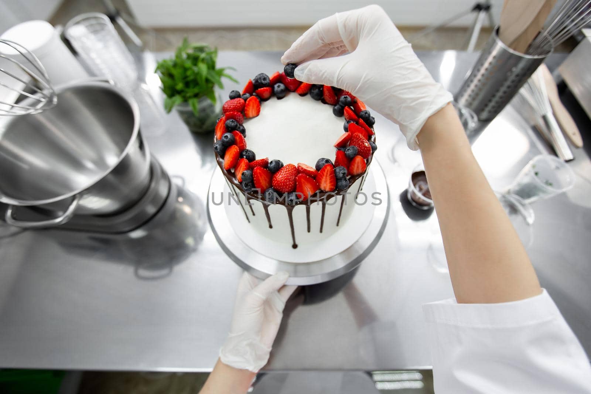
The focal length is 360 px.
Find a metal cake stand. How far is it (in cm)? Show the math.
Location: (310, 267)
Edges: (225, 252), (381, 236)
Span in the image = √((381 - 225)² + (252 - 236)²) = 157 px
True span ≈ 22.1 cm
Depth = focal length · true span / span in the image = 360 · 22.1 / 157 = 50.7 cm
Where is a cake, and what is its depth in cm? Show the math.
Location: (293, 156)
Edges: (275, 73), (314, 240)
Span in the image = √((314 - 275)² + (240 - 73)²) = 171 px
True span ≈ 20.7 cm
Depth = focal length · true span / span in the image = 360 · 20.7 / 171 = 43.6 cm
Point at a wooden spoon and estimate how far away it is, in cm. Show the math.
Location: (561, 109)
Edges: (540, 65), (578, 147)
Span in the image = √((578 - 540)² + (147 - 65)²) = 90 px
True span ≈ 15.9 cm
Depth = focal length · true span / span in the image = 360 · 15.9 / 90 = 63.6 cm
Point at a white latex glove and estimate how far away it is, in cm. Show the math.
Location: (370, 67)
Edges: (308, 29), (439, 109)
Span in the image = √((439 - 308)² + (109 - 29)²) = 153 px
True span ≈ 18.6 cm
Depth = focal length · true span / span in the image = 360 · 18.6 / 153 = 43.8 cm
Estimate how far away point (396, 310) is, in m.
0.513
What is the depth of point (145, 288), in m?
0.541
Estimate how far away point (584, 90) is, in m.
0.631
